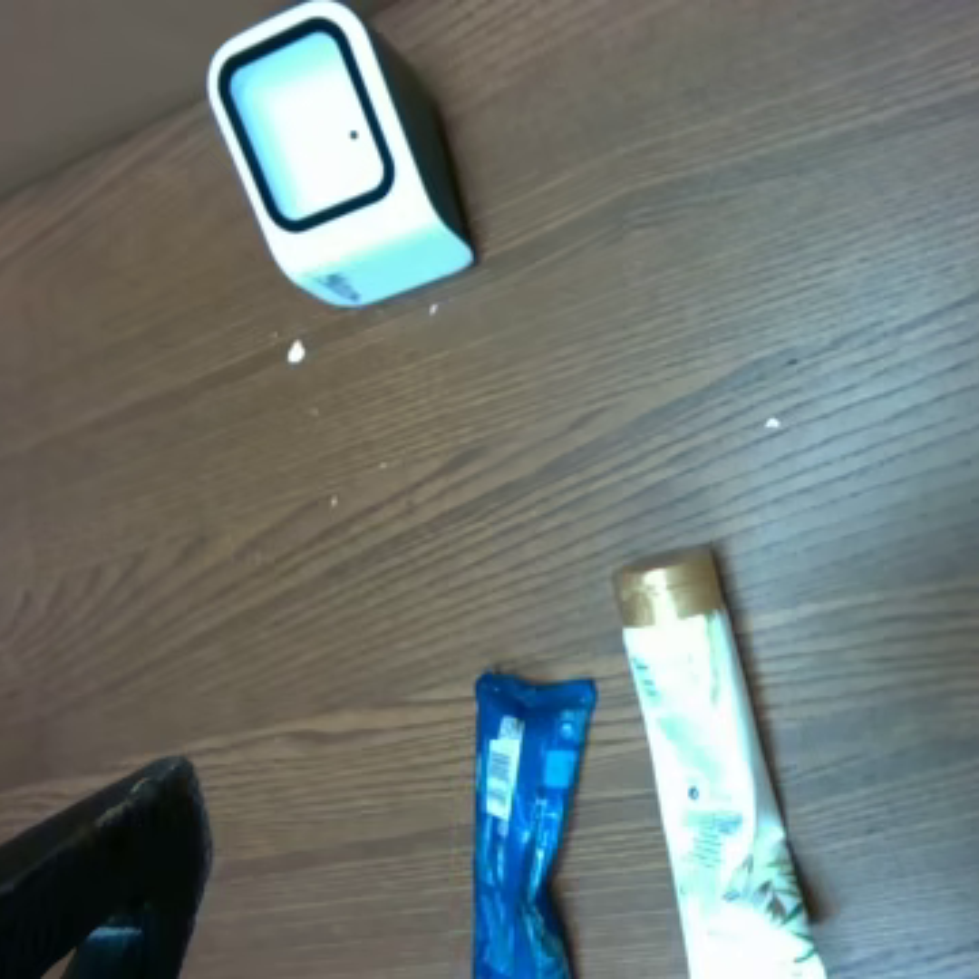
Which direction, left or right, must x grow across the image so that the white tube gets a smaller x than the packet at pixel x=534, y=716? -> Left.
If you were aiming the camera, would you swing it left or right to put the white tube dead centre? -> Right.
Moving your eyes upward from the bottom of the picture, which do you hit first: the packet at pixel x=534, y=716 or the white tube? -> The white tube.
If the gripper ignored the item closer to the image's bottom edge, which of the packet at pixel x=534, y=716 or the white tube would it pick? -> The packet.
